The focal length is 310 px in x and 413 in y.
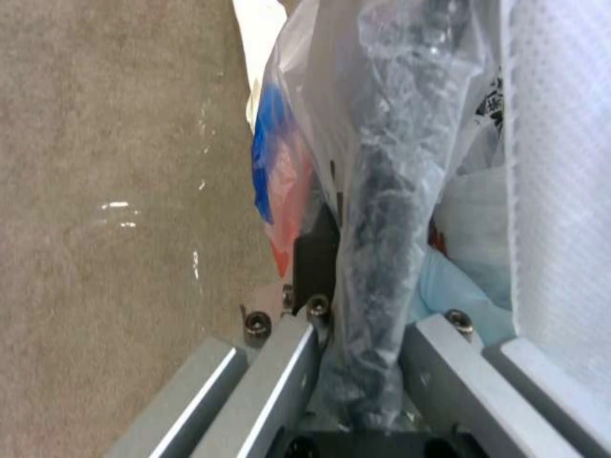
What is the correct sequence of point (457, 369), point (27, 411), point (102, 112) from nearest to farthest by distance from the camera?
1. point (457, 369)
2. point (27, 411)
3. point (102, 112)

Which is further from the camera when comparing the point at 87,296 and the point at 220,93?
the point at 220,93

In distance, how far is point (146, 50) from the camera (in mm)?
507

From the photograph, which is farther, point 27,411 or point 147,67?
point 147,67

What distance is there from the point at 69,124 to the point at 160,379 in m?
0.32

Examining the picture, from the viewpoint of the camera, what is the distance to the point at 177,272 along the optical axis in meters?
0.46

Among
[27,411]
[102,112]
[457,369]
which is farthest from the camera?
[102,112]

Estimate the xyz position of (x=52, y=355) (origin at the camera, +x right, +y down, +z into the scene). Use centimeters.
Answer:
(-33.6, 12.6, 41.1)

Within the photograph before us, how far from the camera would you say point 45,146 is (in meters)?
0.45

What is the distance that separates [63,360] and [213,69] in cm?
39.2

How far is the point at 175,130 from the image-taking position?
0.49 m

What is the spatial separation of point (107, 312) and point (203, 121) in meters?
0.26

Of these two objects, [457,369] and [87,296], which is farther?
[87,296]

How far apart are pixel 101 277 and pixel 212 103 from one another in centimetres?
25.9

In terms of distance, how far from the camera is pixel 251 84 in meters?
0.50

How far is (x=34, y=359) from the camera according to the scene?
40.6cm

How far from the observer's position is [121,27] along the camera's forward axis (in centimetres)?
50.5

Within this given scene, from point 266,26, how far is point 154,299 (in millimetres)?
375

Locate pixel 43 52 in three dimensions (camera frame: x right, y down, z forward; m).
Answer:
(-0.402, -0.206, 0.474)

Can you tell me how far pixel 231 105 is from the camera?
1.703 ft

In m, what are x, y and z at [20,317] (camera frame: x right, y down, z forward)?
(-0.378, 0.087, 0.411)

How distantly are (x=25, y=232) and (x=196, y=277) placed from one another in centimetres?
23.5

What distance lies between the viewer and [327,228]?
122 millimetres
